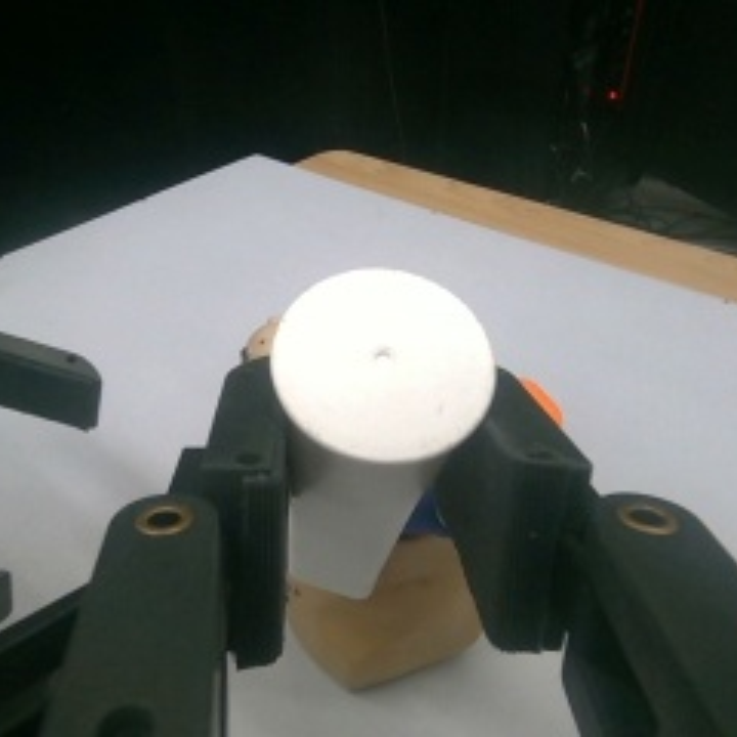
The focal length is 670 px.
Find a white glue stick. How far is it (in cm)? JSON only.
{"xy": [385, 370], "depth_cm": 8.1}
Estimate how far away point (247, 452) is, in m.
0.073
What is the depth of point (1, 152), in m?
1.016
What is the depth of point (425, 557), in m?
0.169
